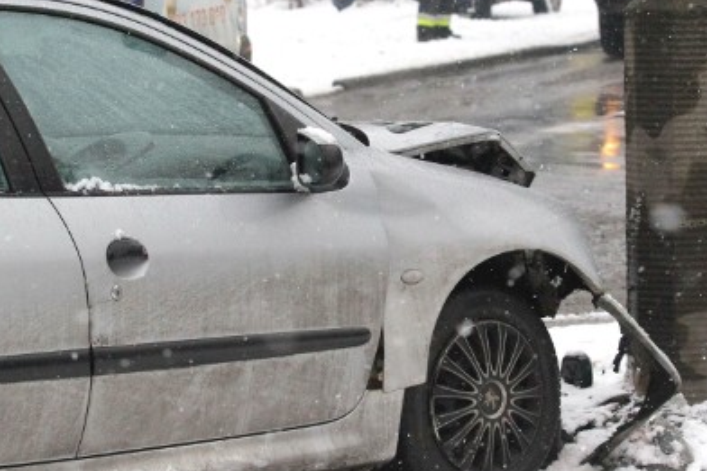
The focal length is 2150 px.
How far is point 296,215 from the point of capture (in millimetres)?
5656

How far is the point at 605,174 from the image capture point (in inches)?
551

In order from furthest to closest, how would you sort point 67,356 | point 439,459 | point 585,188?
point 585,188 → point 439,459 → point 67,356

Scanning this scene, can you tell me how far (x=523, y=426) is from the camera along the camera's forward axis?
6.29 metres

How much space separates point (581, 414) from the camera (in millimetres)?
7138

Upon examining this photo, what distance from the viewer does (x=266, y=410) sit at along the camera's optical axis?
5.60 m

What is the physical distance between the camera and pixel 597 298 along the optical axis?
6.53 metres

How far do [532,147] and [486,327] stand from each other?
9.44m

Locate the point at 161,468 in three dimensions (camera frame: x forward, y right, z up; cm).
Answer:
(540, -48, -58)

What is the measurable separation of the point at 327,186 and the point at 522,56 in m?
17.8

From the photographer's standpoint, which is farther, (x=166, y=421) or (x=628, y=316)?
(x=628, y=316)

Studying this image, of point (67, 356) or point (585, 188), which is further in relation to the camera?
point (585, 188)

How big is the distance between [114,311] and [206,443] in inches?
19.4

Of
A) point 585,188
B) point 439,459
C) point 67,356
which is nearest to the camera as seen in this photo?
point 67,356

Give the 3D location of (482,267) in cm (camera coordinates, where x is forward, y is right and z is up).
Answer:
(629, 38, -9)

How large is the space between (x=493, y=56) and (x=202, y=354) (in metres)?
17.6

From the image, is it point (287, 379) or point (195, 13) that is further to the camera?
point (195, 13)

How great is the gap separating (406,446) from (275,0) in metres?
28.2

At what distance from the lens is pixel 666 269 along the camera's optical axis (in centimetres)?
704

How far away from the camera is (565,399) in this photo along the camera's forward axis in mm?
7329

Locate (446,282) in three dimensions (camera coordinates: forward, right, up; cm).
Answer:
(596, 26, -13)

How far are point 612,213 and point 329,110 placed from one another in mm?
6456

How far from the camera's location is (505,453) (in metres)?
6.21
